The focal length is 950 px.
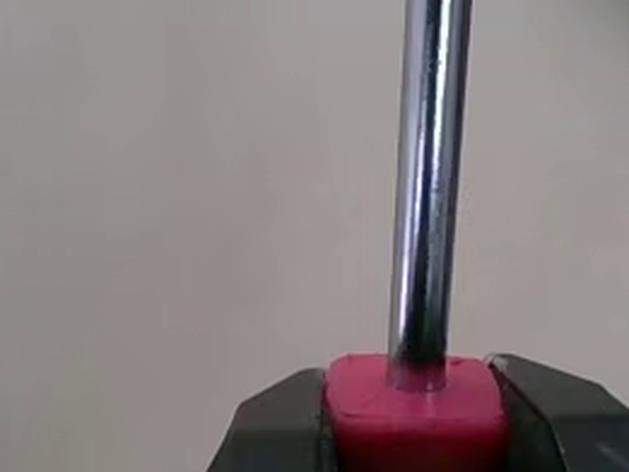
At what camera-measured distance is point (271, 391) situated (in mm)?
91

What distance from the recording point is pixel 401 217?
9.0cm

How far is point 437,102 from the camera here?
0.086 metres

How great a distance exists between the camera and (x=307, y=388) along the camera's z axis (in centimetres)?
9.1

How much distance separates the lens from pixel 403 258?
0.293 feet

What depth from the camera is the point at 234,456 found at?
0.077 meters

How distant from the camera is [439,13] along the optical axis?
8.5 cm

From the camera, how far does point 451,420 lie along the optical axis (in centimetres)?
8.5
